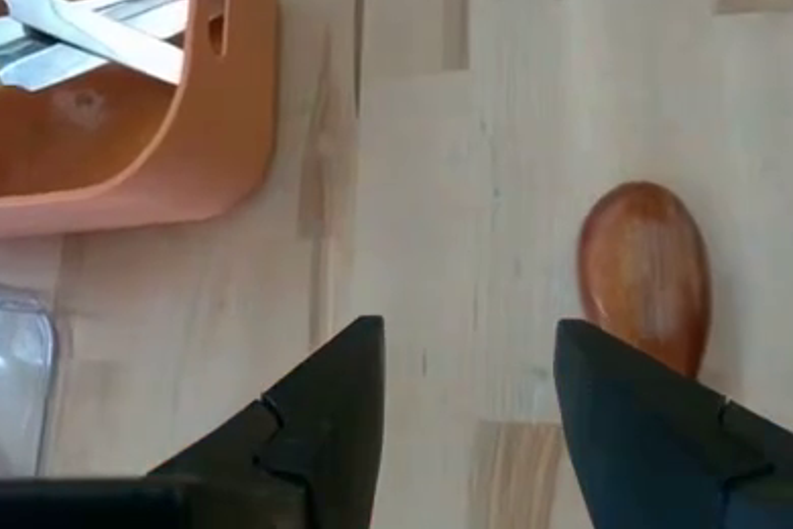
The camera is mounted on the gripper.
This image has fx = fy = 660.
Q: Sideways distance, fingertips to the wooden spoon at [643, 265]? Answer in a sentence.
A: The side-to-side move that centers the gripper on the wooden spoon at [643, 265] is 6.3 cm to the right.
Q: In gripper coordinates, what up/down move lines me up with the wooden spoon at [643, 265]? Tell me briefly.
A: Go 2.7 cm down.
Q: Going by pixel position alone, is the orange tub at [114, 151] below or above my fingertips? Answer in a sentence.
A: In the picture, the orange tub at [114, 151] is above the fingertips.
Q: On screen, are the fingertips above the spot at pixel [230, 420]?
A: Yes.
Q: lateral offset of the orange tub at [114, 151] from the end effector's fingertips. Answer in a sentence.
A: The horizontal offset in the image from the tool tip to the orange tub at [114, 151] is 13.8 cm to the left.
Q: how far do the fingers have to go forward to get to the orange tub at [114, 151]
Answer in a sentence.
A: The gripper's remaining advance to be level with the orange tub at [114, 151] is 17.7 cm.
